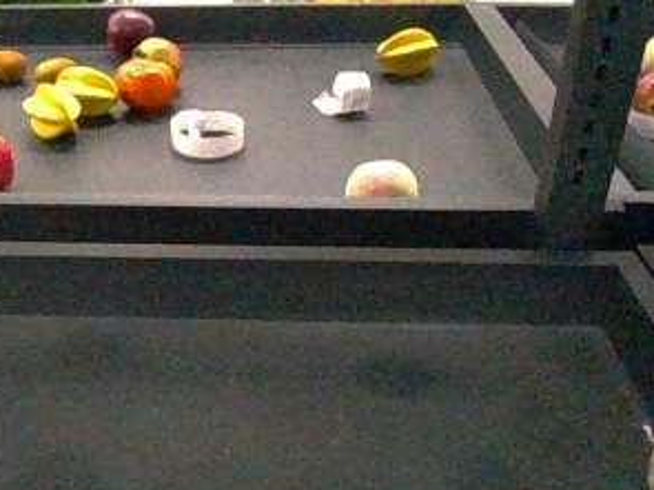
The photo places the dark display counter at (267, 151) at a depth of 114 cm.
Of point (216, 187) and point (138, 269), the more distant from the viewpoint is point (216, 187).
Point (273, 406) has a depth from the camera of 74 cm.
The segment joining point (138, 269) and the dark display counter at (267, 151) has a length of 37 cm.
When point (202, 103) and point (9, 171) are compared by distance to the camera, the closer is point (9, 171).
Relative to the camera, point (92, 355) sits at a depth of 78 cm.
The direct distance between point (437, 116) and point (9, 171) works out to 59 cm.
